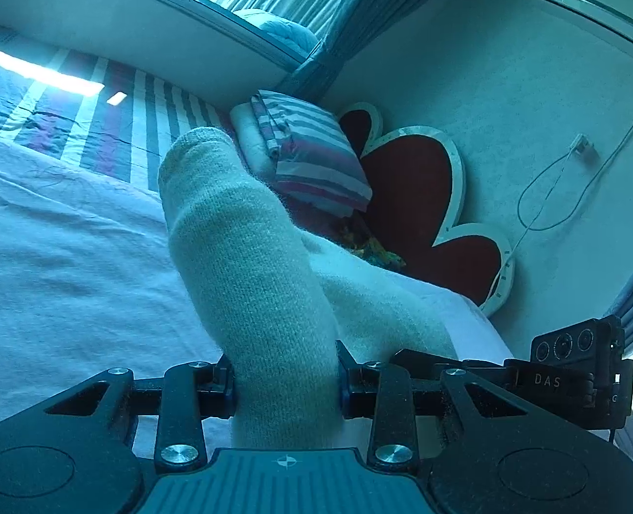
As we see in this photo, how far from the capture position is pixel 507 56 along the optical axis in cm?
145.6

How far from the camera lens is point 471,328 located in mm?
904

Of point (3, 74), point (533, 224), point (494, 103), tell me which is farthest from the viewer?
point (494, 103)

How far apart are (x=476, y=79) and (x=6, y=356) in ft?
6.566

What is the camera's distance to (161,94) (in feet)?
4.732

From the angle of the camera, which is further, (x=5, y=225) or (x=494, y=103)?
(x=494, y=103)

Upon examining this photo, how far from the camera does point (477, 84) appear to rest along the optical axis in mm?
1576

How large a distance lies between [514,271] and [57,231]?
1.484 m

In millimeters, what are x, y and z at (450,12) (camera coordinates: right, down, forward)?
(832, -1450, 1719)

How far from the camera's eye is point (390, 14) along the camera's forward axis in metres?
1.674

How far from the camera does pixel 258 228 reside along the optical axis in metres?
0.138

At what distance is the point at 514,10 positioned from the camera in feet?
4.647

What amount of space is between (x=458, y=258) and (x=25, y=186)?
4.813ft

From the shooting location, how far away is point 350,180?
1533 mm

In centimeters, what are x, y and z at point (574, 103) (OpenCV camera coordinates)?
(114.5, -66.7, 120.2)

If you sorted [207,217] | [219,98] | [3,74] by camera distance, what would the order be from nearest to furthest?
[207,217]
[3,74]
[219,98]

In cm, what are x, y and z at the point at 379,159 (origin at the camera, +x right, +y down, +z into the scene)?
(33.2, -50.5, 184.0)

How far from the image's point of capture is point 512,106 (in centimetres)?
142.8

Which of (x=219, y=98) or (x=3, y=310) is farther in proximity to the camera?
(x=219, y=98)

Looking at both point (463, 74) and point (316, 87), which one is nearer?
point (463, 74)

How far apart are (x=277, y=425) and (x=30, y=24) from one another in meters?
1.887

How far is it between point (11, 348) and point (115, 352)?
87 millimetres

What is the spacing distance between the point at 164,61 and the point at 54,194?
155.5 cm
